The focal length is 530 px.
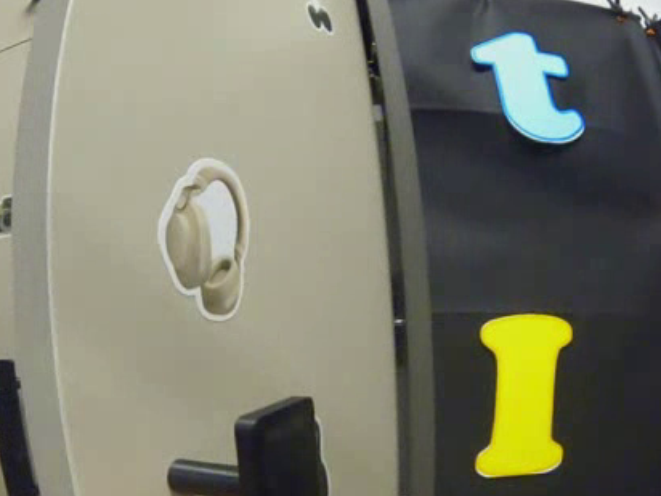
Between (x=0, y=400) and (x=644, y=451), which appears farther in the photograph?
(x=644, y=451)

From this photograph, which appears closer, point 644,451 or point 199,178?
point 199,178

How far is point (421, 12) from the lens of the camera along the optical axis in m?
0.85

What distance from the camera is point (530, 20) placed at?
2.761 feet

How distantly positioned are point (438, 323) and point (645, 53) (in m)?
0.76

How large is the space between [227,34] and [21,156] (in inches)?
3.92

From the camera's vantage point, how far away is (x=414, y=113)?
738 mm

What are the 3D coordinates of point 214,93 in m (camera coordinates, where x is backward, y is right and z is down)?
(-0.165, -0.037, -0.060)

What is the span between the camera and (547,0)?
2.853 feet

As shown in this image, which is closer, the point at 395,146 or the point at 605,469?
the point at 395,146

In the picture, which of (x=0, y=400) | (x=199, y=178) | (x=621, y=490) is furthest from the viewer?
(x=621, y=490)

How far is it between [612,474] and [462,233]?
1.451 ft

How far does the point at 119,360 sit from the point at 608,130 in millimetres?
840

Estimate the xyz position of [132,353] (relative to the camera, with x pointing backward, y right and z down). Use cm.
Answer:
(-11.8, -4.9, 2.8)

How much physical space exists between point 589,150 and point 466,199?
24.0cm

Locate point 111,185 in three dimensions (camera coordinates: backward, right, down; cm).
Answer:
(-12.4, -5.5, -2.0)

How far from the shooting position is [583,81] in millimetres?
777

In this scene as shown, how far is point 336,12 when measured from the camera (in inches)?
10.30

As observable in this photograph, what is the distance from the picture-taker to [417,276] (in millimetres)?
248

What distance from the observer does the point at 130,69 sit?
0.448 ft

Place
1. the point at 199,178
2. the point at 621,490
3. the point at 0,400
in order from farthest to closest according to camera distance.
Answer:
the point at 621,490 > the point at 0,400 > the point at 199,178

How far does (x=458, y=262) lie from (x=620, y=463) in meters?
0.40

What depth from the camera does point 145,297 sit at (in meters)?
0.13
